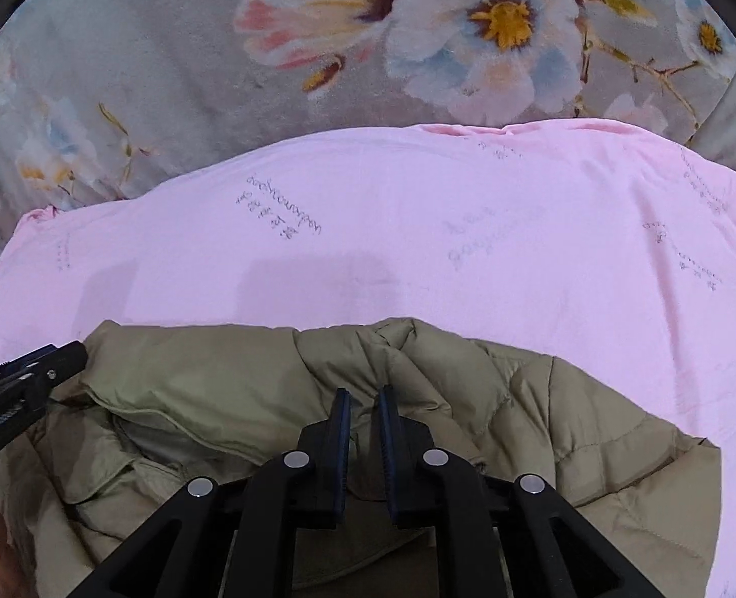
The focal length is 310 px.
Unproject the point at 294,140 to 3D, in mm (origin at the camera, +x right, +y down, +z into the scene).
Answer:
(-77, -170, 300)

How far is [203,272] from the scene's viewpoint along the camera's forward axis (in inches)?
8.24

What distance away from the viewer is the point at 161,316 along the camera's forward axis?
195 millimetres

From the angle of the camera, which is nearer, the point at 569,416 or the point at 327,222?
the point at 569,416

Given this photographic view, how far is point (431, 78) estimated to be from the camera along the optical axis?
263 millimetres

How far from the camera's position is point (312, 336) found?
0.135 m

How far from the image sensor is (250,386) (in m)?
0.120

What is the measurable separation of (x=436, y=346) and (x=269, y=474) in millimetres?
83

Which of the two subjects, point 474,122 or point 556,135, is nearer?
point 556,135

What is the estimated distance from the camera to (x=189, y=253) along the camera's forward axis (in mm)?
226

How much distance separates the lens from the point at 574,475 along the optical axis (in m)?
0.082

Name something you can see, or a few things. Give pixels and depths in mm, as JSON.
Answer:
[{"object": "sheet", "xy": [413, 225], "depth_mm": 198}]

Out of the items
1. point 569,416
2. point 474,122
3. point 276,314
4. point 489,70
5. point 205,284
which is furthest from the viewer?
point 474,122

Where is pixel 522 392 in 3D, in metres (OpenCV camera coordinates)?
(0.061, 0.036, 0.110)

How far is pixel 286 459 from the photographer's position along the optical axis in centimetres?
7.2

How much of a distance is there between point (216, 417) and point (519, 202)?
231mm

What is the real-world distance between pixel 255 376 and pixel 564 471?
12.8 centimetres

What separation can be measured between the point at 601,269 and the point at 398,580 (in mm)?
200
